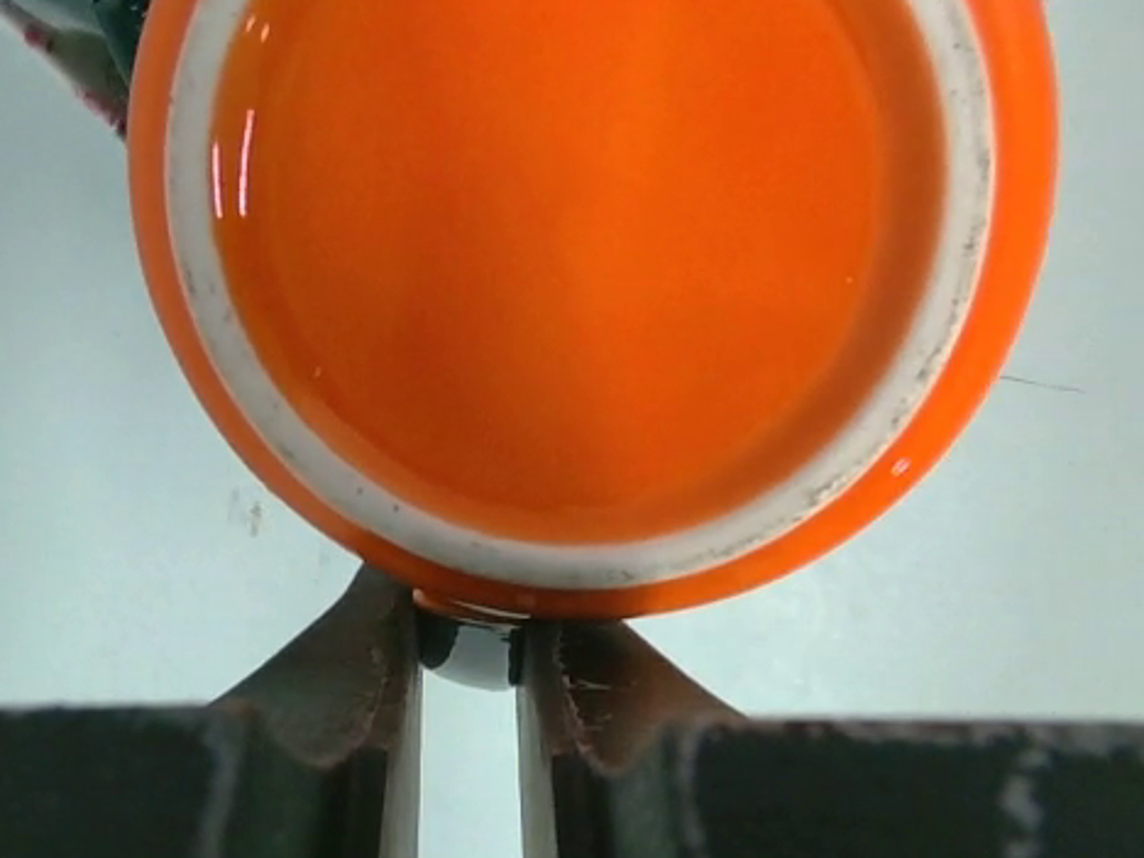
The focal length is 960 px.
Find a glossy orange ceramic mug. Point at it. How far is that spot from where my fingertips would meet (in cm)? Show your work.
Where the fingertips would meet: pixel (478, 544), depth ~ 14.9 cm
Glossy orange ceramic mug: pixel (592, 179), depth ~ 8.8 cm
Ahead = object depth - fingertip depth = 8.8 - 14.9 = -6.1 cm
Right of the fingertips ~ 1.1 cm
Down from the fingertips ~ -4.1 cm
Straight-line distance = sqrt(ahead**2 + right**2 + down**2) = sqrt((-6.1)**2 + 1.1**2 + (-4.1)**2) = 7.4 cm
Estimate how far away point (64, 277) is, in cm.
25.4
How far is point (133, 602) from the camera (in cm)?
26.9
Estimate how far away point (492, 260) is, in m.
0.089
